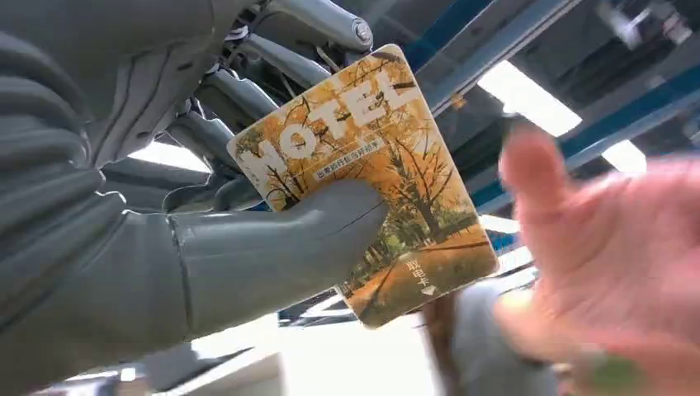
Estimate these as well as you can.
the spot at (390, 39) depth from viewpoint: 161.3 cm
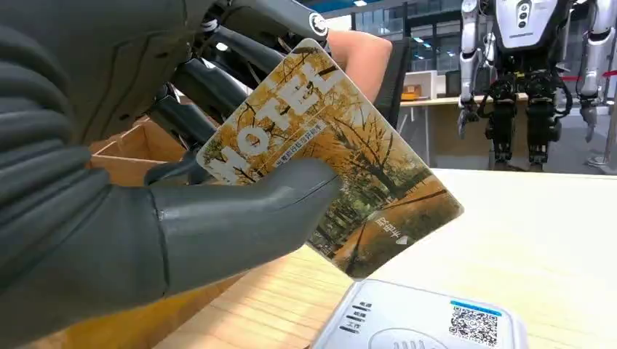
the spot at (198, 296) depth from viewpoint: 22.6 cm
